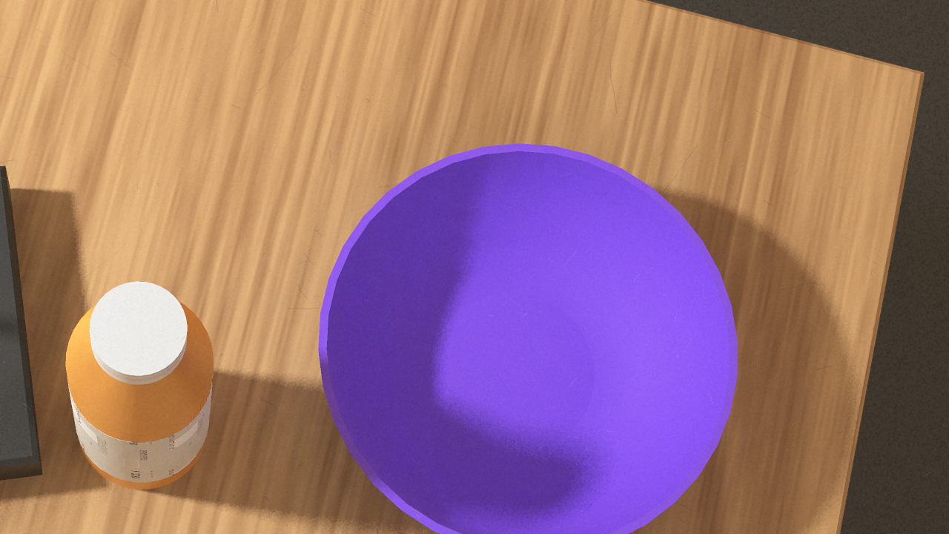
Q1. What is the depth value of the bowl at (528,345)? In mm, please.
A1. 921 millimeters

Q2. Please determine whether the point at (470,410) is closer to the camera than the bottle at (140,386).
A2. no

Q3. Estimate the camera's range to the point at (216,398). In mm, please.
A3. 905 millimeters

